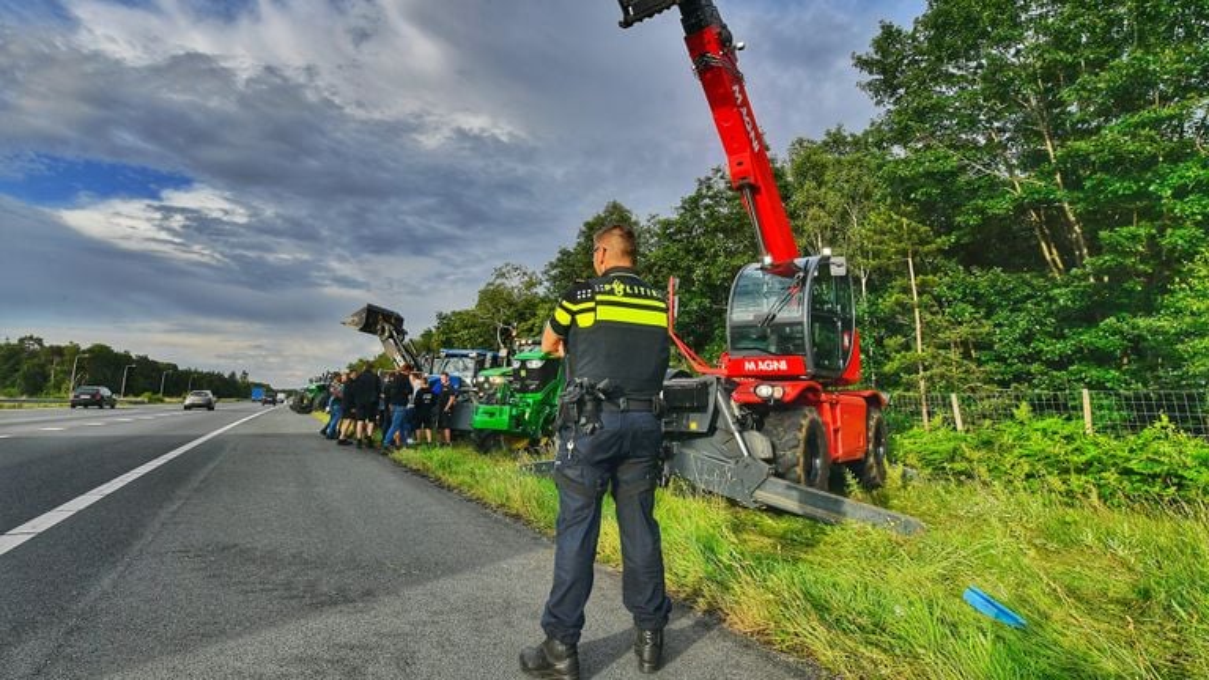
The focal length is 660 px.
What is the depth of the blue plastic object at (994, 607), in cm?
324.0
